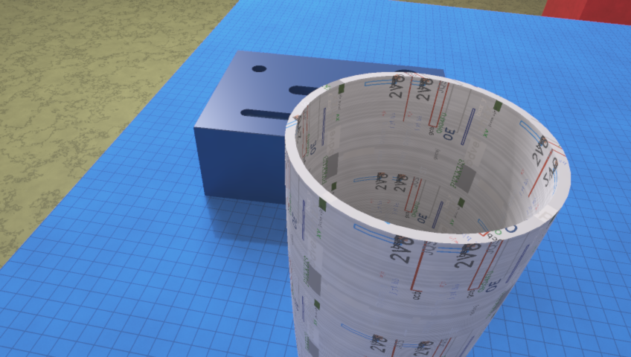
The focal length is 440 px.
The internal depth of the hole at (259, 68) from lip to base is 0.006 meters.
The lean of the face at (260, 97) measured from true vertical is 90°.
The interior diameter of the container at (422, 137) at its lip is 0.099 meters.
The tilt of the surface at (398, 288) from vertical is 1°.
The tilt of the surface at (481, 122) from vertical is 0°.
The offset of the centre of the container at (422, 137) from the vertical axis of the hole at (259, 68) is 0.242 meters.
